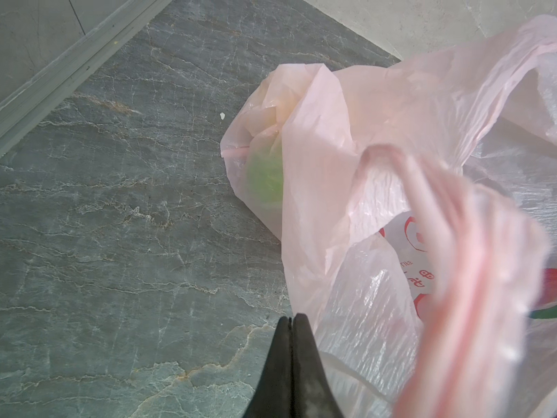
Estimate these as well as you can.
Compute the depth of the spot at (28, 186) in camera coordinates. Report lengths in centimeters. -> 23.2
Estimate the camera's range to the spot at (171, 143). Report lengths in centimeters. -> 28.0
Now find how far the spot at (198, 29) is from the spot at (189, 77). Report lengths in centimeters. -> 9.1
